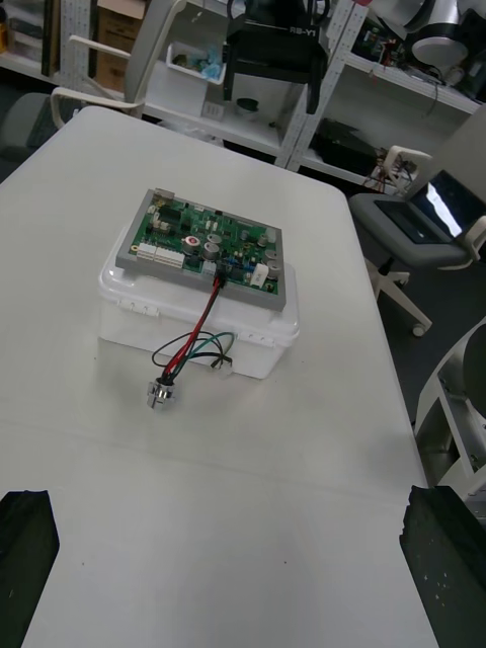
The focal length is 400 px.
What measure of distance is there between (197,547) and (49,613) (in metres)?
0.134

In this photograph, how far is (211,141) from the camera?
8.221 feet

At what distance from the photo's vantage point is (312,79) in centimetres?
46.8

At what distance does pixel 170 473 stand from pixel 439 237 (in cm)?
169.6

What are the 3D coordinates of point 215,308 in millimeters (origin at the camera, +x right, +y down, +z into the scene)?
(-28, -16, 457)

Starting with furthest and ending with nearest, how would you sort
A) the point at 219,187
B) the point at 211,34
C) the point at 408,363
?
the point at 211,34, the point at 408,363, the point at 219,187

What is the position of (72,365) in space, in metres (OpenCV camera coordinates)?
(-0.203, 0.052, 0.482)

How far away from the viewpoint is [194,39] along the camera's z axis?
8.467 ft

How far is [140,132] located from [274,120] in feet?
7.274

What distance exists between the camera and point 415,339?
6.458ft

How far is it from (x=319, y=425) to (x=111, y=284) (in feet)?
1.062

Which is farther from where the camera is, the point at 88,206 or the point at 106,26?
the point at 106,26

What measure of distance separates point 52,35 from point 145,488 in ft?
8.990

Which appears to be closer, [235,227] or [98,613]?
[98,613]

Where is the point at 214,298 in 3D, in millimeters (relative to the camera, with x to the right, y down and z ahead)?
(-28, -27, 436)

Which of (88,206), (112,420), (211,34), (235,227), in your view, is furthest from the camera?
(211,34)

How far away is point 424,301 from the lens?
7.400 feet

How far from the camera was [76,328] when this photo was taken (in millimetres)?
520

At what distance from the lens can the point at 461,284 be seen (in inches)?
100.66

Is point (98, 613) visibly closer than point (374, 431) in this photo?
Yes

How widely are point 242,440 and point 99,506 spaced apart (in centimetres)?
17.4

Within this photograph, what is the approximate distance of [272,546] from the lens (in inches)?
16.12

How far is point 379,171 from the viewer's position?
276.7cm
